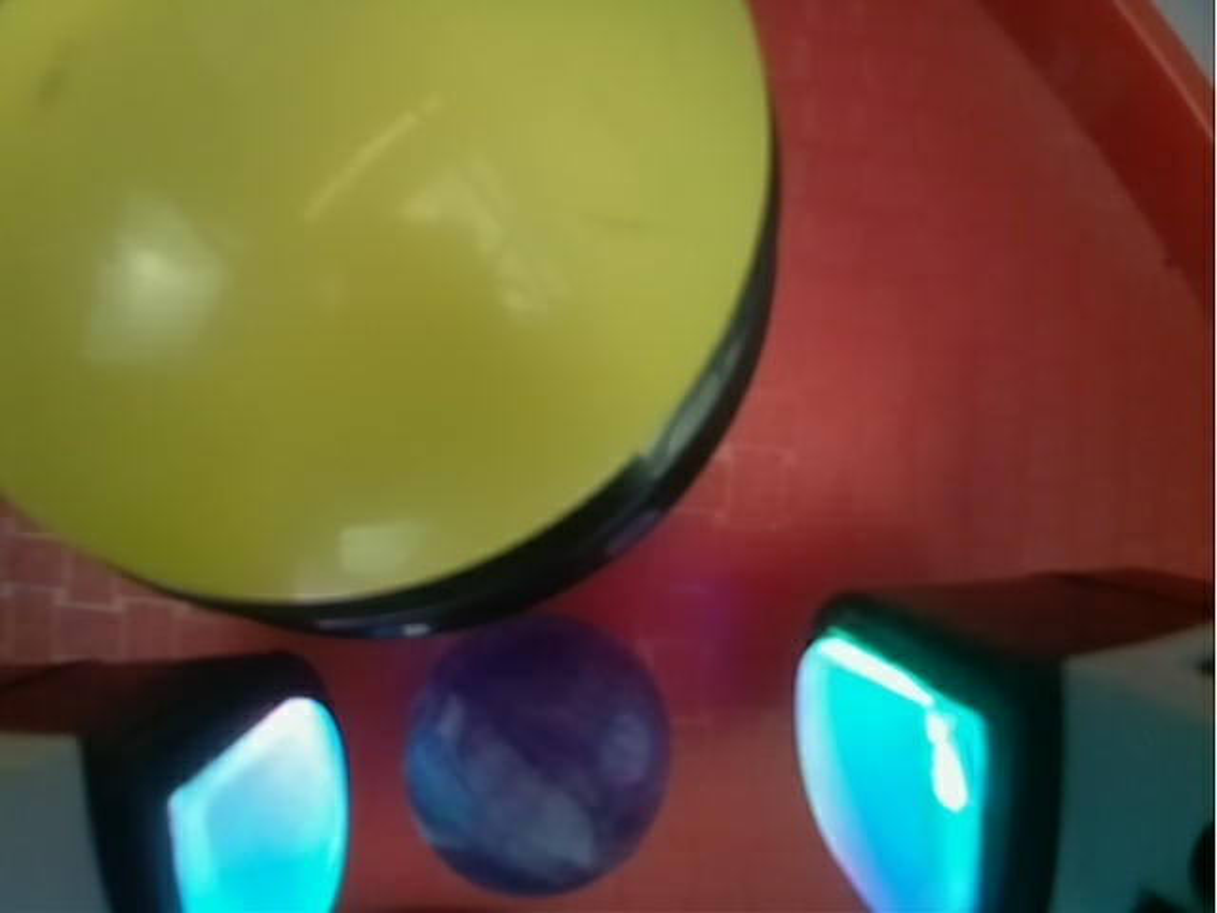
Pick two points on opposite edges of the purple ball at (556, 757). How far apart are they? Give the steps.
True span: about 2.4 cm
Endpoints: (404, 757), (668, 757)
Apparent span = 668 - 404 = 264 px
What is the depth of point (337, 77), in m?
0.040
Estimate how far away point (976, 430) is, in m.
0.080
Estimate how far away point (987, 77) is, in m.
0.081
